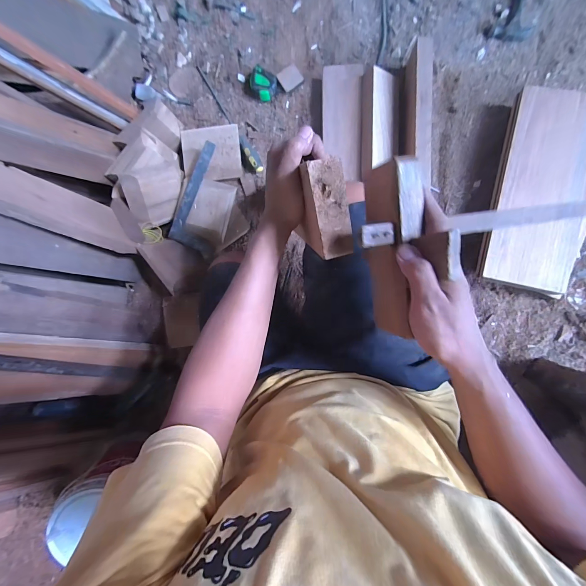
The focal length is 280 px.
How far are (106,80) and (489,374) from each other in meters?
0.944

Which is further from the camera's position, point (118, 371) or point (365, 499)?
point (118, 371)

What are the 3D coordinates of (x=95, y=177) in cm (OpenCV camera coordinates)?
(-46.2, -27.0, 66.2)

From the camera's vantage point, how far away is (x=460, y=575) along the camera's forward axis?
0.167m

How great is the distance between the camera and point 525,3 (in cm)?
72.8

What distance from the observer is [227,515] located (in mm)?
219

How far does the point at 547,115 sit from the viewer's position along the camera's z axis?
65.1 centimetres

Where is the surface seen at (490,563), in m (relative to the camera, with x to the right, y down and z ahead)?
(0.124, 0.170, 0.178)

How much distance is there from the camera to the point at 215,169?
0.727 m

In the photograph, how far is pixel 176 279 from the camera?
0.674 meters

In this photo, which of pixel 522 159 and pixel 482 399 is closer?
pixel 482 399

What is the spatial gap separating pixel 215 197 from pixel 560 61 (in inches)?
36.88

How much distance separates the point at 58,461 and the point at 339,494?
2.669ft

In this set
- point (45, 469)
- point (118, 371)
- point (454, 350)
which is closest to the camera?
point (454, 350)

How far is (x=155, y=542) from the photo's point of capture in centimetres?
20.1

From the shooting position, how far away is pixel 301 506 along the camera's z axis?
0.216 m

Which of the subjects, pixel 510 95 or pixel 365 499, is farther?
pixel 510 95

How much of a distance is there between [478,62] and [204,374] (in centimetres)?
98.7

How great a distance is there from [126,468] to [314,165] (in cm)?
35.2

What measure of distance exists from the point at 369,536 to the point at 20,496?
109.6 centimetres

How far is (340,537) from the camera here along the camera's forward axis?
19.9 cm

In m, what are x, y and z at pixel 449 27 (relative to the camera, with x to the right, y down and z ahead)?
(0.407, -0.689, 0.735)

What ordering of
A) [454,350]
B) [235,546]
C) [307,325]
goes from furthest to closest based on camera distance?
[307,325], [454,350], [235,546]
